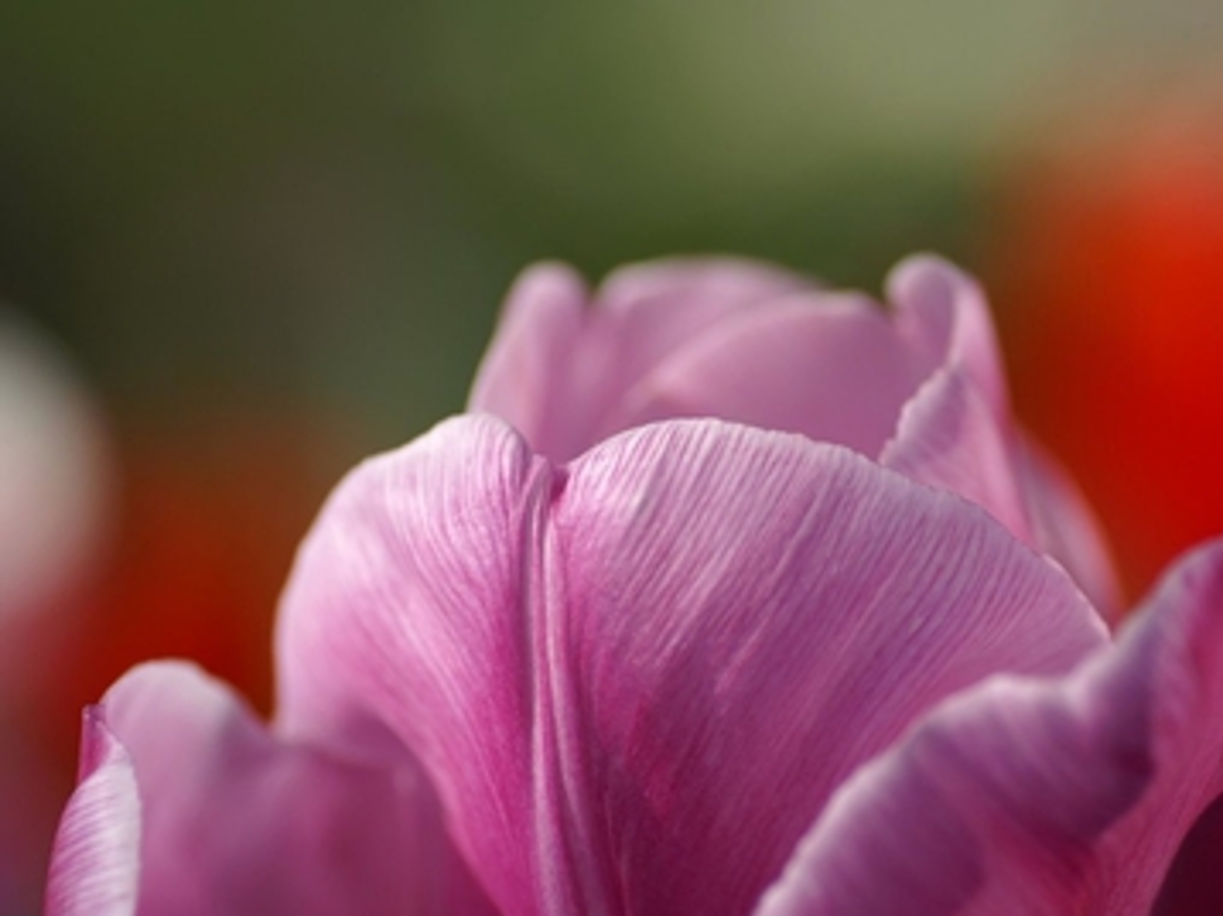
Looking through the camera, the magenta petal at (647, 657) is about 13.7cm away.
